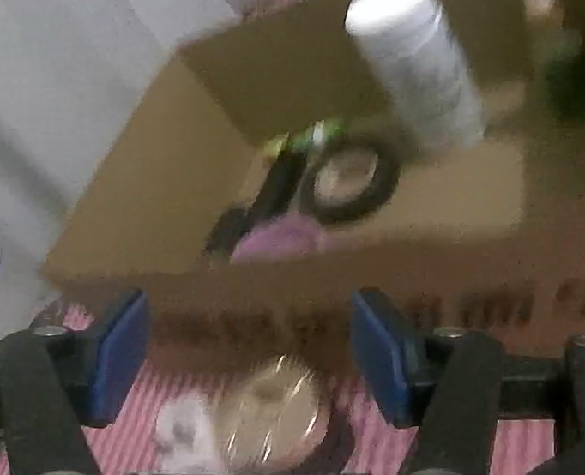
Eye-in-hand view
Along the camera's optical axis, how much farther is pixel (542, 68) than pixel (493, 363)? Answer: 23 centimetres
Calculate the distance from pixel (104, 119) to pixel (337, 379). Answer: 129 centimetres
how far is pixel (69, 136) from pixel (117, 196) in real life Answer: 111 centimetres
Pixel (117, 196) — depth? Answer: 39 centimetres
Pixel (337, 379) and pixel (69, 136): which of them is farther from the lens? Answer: pixel (69, 136)
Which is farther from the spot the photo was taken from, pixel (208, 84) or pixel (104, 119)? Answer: pixel (104, 119)
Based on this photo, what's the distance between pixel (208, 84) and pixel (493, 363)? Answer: 41 centimetres
